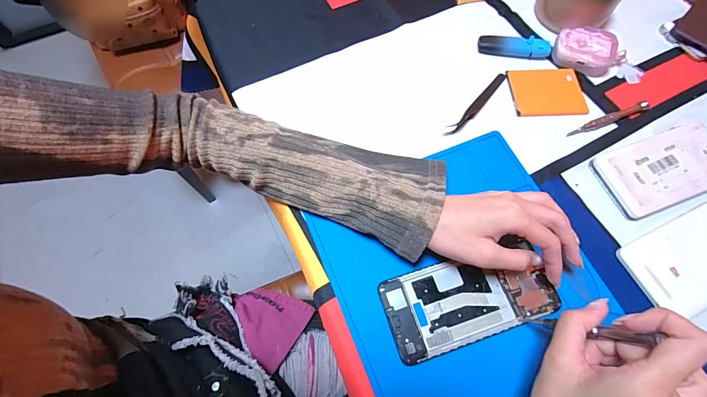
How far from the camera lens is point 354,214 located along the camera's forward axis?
0.31 meters

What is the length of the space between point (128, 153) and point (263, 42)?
22.3 cm

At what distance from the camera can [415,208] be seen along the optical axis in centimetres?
28.2

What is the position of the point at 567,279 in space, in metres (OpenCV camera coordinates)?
(0.196, 0.074, 0.309)

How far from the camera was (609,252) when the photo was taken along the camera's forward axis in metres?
0.32

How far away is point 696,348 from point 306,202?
10.83 inches

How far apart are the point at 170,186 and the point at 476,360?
1.17 metres

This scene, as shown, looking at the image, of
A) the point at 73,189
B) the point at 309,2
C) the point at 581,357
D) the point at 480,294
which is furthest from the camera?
the point at 73,189

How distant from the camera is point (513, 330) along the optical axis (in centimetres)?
28.9

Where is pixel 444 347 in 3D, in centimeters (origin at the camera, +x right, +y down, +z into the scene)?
(7.6, 12.6, 28.4)

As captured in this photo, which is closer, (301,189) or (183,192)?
(301,189)

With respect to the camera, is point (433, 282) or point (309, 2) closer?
point (433, 282)

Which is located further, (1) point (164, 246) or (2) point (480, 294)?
(1) point (164, 246)

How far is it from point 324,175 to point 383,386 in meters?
0.18

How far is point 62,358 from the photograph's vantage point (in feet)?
0.78

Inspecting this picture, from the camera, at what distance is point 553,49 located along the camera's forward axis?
0.41 m

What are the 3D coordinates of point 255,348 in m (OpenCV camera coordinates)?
(-0.123, 0.189, 0.426)

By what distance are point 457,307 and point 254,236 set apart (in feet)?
2.99

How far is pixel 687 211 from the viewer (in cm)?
33.1

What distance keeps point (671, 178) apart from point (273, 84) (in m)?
0.44

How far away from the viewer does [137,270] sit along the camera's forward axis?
107.4cm

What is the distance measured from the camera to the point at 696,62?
0.41 m

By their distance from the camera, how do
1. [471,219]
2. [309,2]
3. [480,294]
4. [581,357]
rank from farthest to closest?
1. [309,2]
2. [480,294]
3. [471,219]
4. [581,357]
